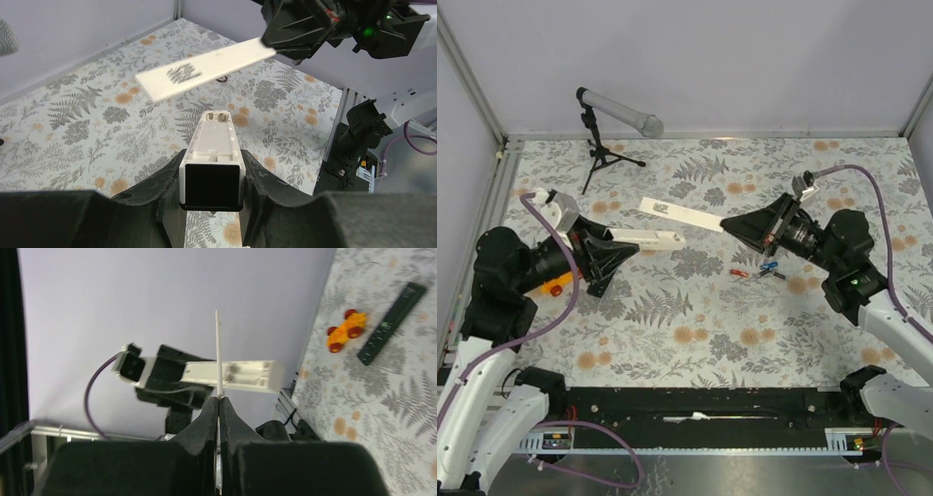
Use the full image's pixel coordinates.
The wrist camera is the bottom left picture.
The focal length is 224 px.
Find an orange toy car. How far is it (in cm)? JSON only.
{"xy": [346, 330], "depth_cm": 48.0}
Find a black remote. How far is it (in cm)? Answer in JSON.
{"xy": [391, 323], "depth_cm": 38.3}
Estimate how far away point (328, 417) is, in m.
0.537
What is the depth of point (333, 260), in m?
0.640
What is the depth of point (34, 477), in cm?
258.7
